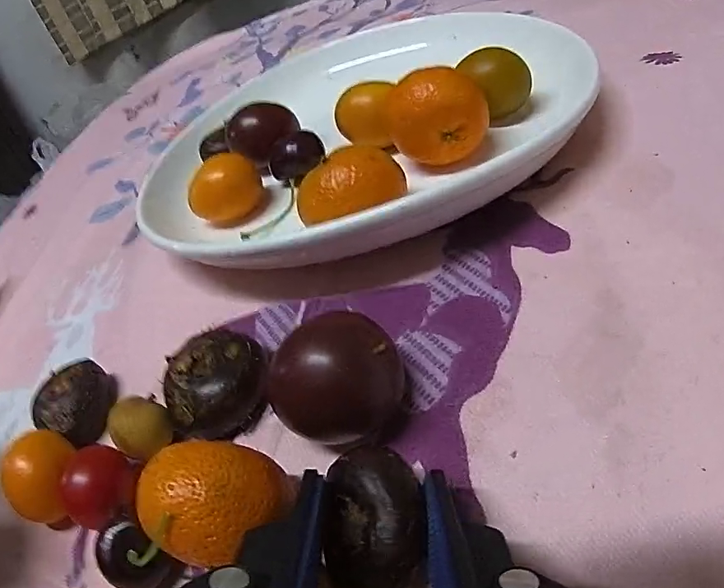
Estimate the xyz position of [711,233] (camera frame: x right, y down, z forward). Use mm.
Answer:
(124, -26, 150)

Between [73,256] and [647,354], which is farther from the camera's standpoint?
[73,256]

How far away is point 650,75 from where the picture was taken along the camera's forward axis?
236 millimetres

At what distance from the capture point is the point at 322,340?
5.42 inches

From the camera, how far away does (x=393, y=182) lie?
0.19 meters

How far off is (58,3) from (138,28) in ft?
0.85

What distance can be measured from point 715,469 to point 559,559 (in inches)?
1.86

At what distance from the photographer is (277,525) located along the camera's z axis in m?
0.09

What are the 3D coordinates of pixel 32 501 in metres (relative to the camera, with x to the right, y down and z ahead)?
(-0.128, 0.075, 0.153)

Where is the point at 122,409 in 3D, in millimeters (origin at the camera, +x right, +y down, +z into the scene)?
(-90, 41, 171)

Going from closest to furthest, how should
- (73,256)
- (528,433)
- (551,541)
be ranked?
(551,541)
(528,433)
(73,256)

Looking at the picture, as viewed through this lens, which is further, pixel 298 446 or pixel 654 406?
pixel 298 446

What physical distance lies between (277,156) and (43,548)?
216 mm

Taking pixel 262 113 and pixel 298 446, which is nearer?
pixel 298 446

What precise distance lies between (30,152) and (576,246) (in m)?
1.78

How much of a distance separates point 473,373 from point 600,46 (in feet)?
0.86

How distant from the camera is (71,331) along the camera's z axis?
10.65 inches

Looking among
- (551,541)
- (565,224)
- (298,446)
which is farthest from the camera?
(565,224)

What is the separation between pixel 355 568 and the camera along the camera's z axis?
0.10 metres

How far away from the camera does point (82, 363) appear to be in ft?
0.68

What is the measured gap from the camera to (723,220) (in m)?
0.15

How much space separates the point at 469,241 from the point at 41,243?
1.322 ft

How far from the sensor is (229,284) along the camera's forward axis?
0.23 m
